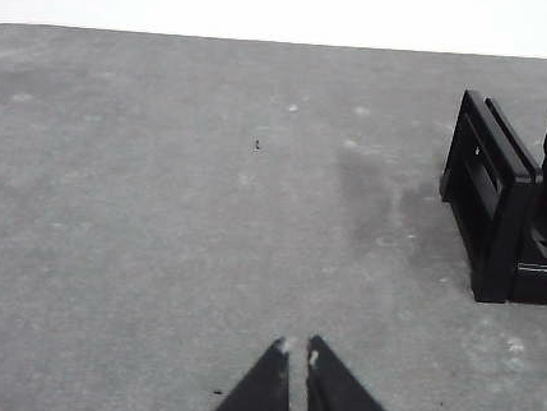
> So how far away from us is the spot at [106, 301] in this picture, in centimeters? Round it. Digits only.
30
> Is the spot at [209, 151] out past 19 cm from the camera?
Yes
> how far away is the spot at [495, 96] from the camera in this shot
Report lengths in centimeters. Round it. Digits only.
59
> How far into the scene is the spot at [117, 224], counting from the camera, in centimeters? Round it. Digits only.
36
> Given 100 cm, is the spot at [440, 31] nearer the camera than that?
Yes
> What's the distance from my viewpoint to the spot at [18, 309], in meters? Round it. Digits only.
0.30
